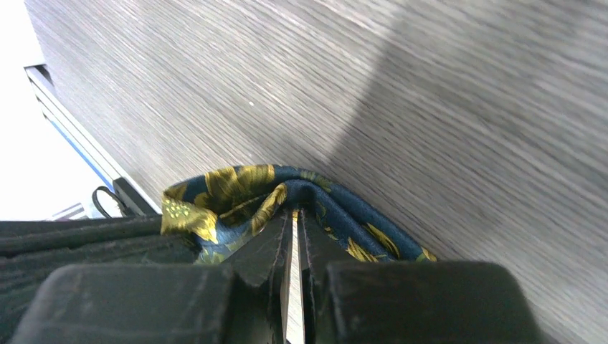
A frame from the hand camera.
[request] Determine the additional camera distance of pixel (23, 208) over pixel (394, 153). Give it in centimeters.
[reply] 37.1 centimeters.
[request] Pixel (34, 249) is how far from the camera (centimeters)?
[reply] 9.7 centimeters.
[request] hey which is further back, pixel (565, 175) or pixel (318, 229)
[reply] Pixel (318, 229).
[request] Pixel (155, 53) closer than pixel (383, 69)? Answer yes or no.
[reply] No.
